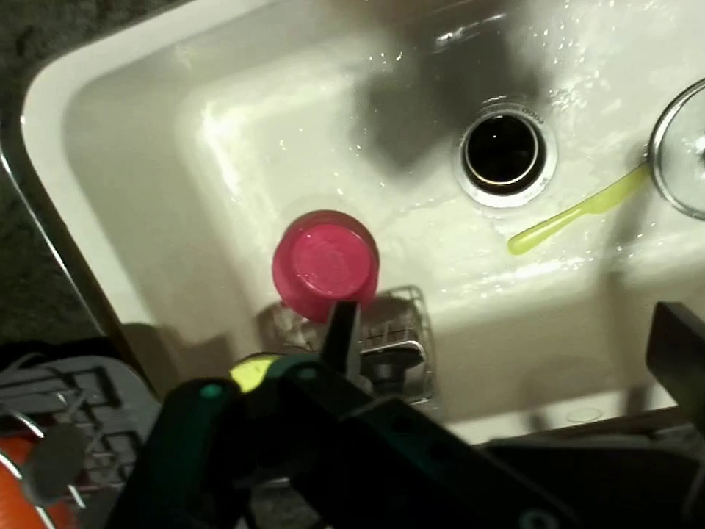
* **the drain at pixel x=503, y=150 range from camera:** 57.1 cm.
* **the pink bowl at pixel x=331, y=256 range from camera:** 62.5 cm.
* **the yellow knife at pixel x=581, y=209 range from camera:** 57.3 cm.
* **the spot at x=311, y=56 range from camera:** 55.8 cm.
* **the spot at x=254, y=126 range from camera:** 60.0 cm.
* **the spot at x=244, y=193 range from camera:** 62.7 cm.
